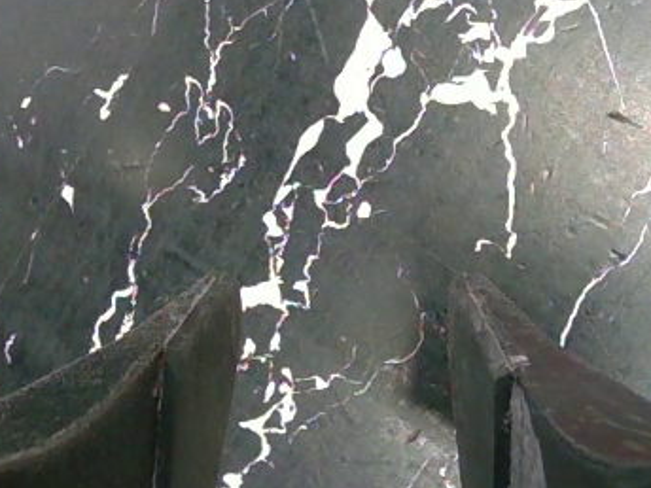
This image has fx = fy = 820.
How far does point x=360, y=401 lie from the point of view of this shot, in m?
~0.238m.

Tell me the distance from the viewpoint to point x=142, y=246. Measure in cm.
~25.9cm.

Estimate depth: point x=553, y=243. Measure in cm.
~22.1cm.

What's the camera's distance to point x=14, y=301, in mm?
~274mm.

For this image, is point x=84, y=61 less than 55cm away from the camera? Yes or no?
Yes.

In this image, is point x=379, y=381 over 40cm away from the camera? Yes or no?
No.

